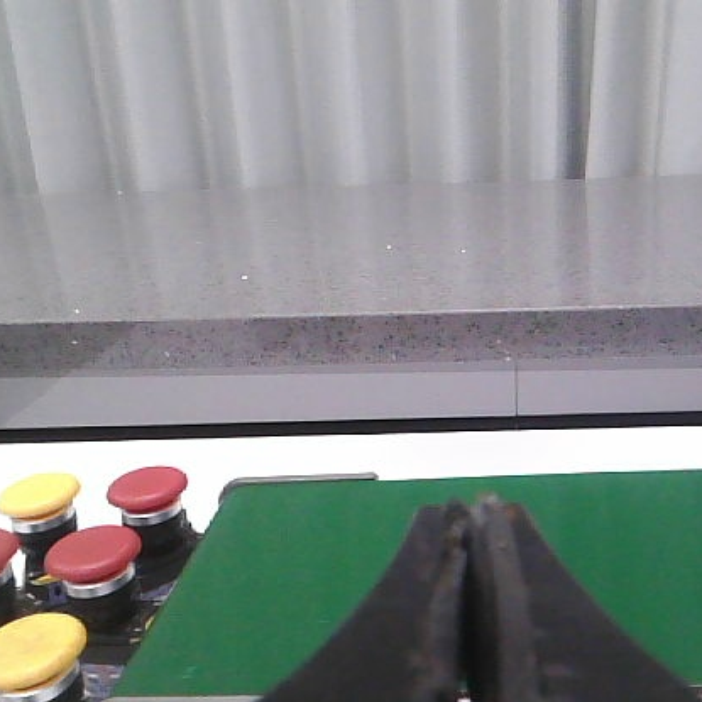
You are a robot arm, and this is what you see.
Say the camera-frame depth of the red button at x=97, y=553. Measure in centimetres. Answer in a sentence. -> Relative to the camera, the red button at x=97, y=553 sits at a depth of 35.8 centimetres.
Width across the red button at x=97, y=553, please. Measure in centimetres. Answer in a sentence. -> Side to side, the width of the red button at x=97, y=553 is about 3.7 centimetres.
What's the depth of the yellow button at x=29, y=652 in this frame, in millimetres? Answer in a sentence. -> Along the camera's viewing axis, the yellow button at x=29, y=652 is 301 millimetres out.
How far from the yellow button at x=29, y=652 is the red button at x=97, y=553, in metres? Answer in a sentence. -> The estimated distance from the yellow button at x=29, y=652 to the red button at x=97, y=553 is 0.061 metres.
